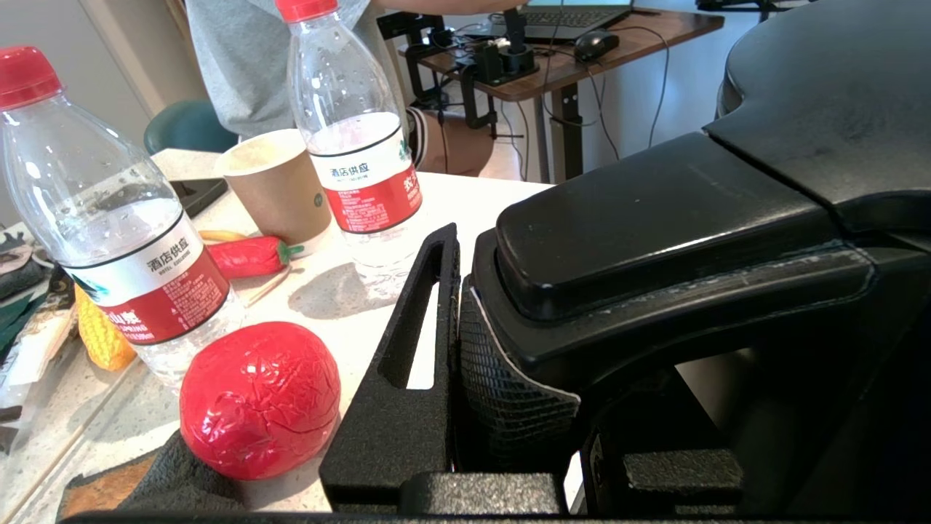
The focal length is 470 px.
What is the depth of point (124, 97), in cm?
147.6
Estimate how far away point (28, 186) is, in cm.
21.7
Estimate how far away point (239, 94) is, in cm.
73.9
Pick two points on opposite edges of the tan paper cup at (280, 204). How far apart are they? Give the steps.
Actual size ≈ 10.4 cm
Opposite edges: (252, 138), (297, 244)
Size in the image = √((297 − 252)² + (244 − 138)²) = 115 px
